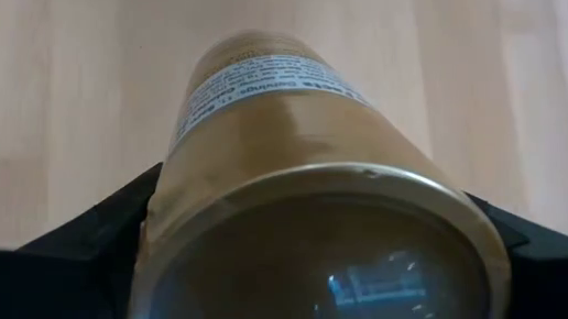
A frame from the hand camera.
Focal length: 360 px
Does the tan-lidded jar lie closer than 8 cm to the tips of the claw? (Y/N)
Y.

